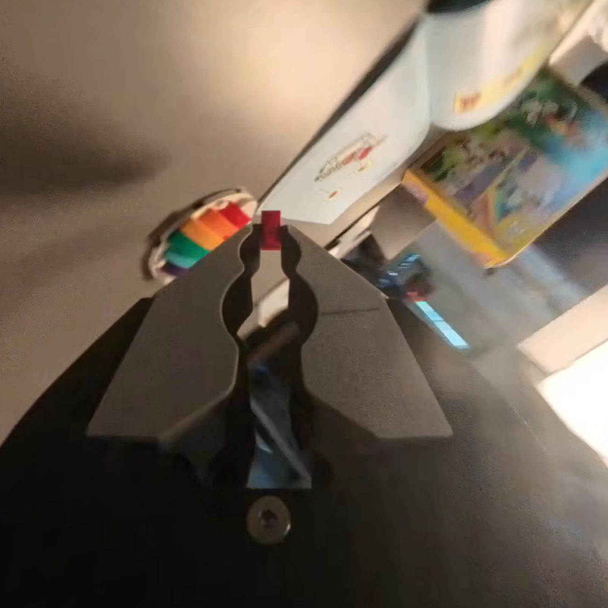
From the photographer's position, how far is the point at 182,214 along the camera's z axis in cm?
15.5

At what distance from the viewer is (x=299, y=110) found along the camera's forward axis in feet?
0.50

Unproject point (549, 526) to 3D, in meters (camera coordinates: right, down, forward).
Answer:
(0.034, 0.030, 0.060)

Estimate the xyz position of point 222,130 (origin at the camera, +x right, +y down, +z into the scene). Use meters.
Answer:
(-0.030, -0.064, 0.127)

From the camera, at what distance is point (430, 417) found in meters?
0.07

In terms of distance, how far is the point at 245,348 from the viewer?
297.6 centimetres

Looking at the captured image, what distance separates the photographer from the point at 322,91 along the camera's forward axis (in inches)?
6.02

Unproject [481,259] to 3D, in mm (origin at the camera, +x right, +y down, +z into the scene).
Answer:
(199, -56, 441)

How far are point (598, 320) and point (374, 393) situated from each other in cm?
78.2

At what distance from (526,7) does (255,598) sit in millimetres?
233

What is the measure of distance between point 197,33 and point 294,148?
0.09 m

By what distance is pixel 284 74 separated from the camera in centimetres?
12.6

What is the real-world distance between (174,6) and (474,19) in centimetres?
14.7

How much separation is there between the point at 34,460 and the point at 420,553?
59 mm

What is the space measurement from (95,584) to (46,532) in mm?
12

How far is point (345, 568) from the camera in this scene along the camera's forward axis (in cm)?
5.1

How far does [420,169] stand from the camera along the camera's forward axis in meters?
0.41

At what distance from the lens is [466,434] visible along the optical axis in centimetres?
7.0
